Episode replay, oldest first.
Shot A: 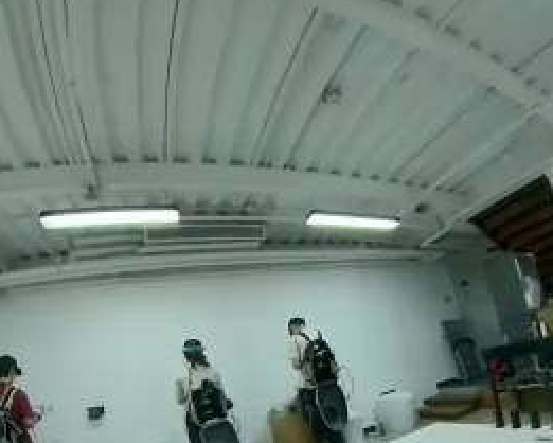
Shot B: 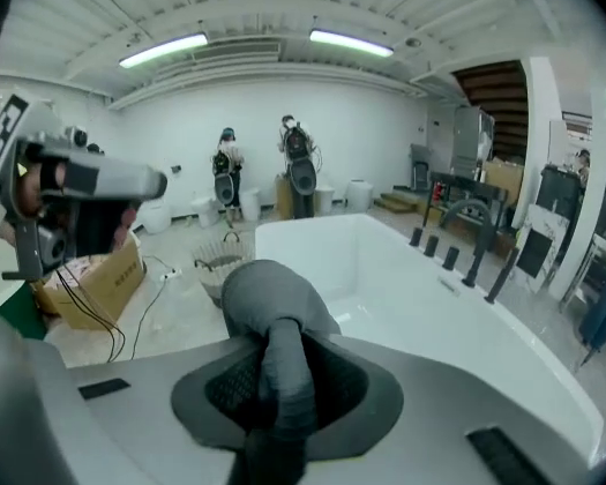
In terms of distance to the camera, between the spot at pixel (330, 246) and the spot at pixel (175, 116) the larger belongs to the spot at pixel (175, 116).
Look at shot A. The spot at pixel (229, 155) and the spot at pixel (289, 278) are 6.7 feet apart.
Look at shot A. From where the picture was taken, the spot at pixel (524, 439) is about 2.7 feet away.
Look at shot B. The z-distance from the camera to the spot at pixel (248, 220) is 9.2 feet.
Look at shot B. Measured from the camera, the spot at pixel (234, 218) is 9.5 feet away.
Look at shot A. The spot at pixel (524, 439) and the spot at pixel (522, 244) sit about 13.1 feet from each other.
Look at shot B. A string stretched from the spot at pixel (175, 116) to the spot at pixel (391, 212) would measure 14.3 feet.
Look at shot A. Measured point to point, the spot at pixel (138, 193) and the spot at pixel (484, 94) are 10.1 feet apart.
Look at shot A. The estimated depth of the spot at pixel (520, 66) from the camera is 6.6 feet.
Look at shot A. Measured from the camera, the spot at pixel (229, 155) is 9.4 feet away.
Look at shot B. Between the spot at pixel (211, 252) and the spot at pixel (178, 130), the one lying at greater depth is the spot at pixel (178, 130).
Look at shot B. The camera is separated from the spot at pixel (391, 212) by 10.1 feet.
